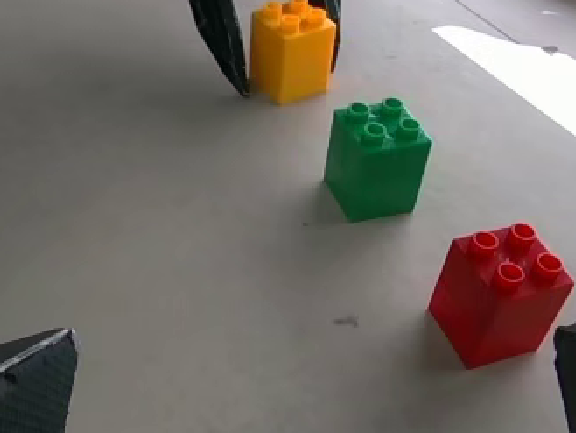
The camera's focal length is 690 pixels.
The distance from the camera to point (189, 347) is 0.238 meters.
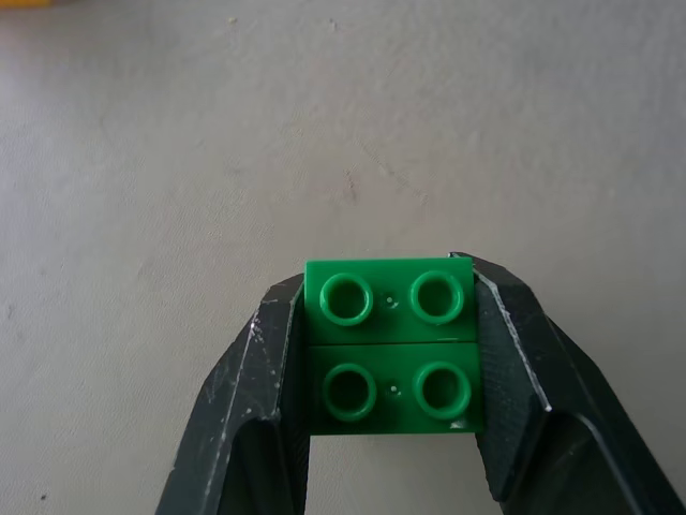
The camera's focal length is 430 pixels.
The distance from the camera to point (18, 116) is 0.128 meters.
